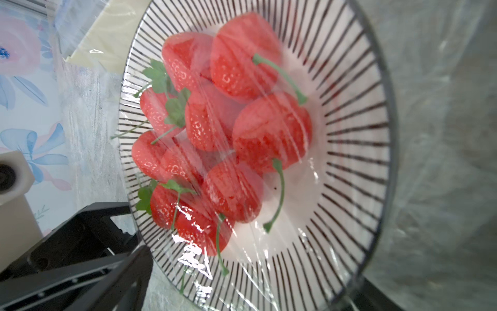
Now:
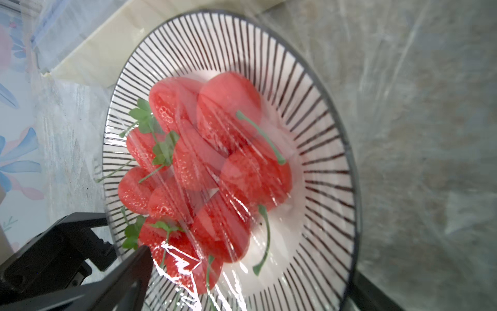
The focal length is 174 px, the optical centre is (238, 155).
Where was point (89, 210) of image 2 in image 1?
[111, 196]
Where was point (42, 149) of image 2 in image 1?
[68, 141]
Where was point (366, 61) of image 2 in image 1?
out of view
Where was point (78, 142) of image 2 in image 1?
[99, 131]
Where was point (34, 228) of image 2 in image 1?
[63, 216]
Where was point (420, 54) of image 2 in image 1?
out of view
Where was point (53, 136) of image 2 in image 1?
[77, 128]
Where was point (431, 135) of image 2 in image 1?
out of view
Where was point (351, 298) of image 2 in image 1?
on the gripper
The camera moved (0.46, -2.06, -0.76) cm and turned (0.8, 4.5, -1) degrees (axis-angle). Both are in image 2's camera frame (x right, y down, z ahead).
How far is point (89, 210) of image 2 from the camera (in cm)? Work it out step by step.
Match in image 1: (111, 196)
Lens distortion: small
Corrected for the turn = (111, 196) rotated by (-0.8, -4.5, 1) degrees = (87, 199)
Shift in y = 199 - 210 = -11 px
Pixels from centre = 199 - 155 = 44 px
Depth = (focal length × move down - pixels from centre × move ahead) / shift = (174 × (-2.06) - 44 × (-0.76)) / (-11) = (-358.44 - (-33.44)) / (-11) = -325 / (-11) = 29.5 cm
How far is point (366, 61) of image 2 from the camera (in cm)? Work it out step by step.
Match in image 1: out of view, so can't triangulate
Depth ≈ 9.4 cm
